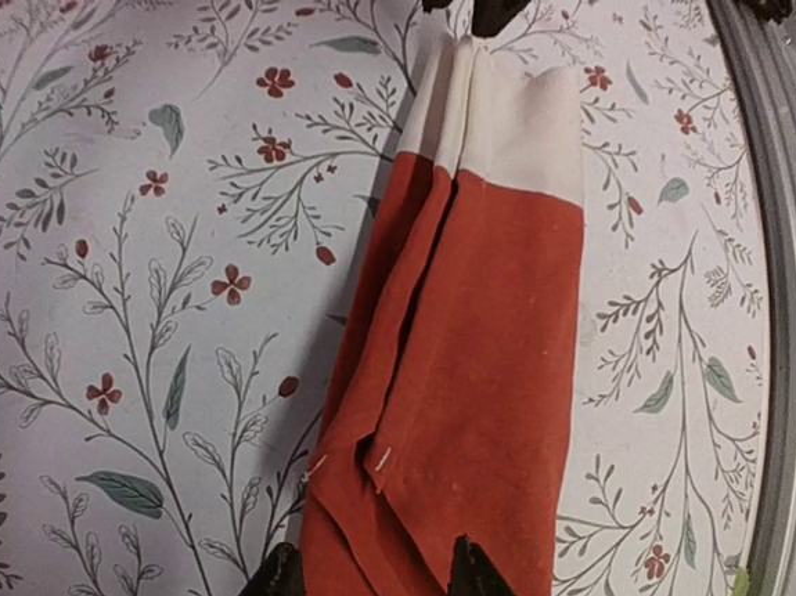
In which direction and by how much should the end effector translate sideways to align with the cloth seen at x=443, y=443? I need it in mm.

22 mm to the right

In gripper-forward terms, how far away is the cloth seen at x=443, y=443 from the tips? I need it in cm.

6.0 cm

